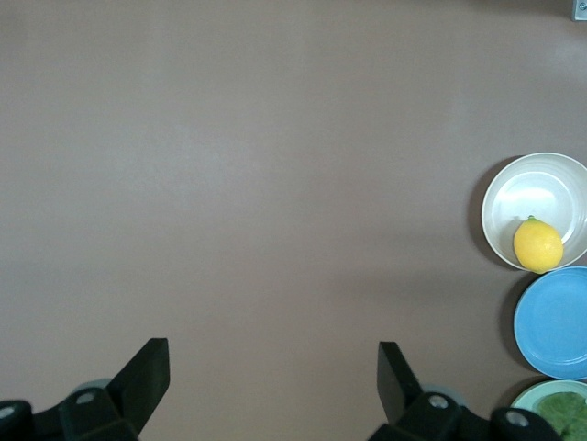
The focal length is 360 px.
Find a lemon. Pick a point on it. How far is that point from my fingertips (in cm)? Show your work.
Where the fingertips would meet: at (274, 359), depth ≈ 16.4 cm
Lemon: at (538, 245), depth ≈ 55.5 cm
Forward = object depth - fingertip depth = 55.5 - 16.4 = 39.1 cm
Right of the fingertips ≈ 39.2 cm
Down from the fingertips ≈ -2.9 cm
Total distance = sqrt(forward^2 + right^2 + down^2) = sqrt(39.1^2 + 39.2^2 + (-2.9)^2) = 55.4 cm
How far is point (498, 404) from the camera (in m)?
0.64
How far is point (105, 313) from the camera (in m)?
0.64
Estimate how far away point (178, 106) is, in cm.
60.7
